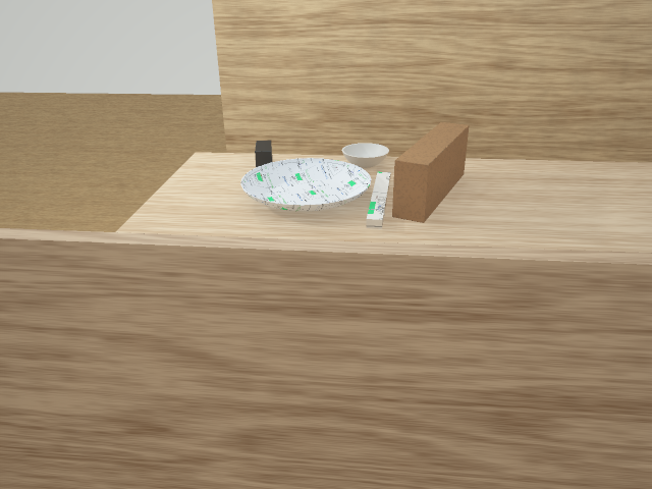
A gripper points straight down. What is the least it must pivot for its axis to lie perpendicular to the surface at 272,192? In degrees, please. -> 2
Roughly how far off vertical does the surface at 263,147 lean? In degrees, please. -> 88
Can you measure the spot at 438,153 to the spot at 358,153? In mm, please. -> 304
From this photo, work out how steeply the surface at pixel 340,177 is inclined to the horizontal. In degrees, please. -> 27
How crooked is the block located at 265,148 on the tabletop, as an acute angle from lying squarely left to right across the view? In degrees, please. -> 86
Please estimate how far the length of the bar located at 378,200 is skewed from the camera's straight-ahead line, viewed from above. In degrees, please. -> 10
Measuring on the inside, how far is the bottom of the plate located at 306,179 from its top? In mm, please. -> 29
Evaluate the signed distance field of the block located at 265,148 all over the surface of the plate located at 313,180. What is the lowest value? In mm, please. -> 37
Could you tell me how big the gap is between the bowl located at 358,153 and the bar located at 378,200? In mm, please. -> 46
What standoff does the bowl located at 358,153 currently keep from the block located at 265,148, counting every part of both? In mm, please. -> 145
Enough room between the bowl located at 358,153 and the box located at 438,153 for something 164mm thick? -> No
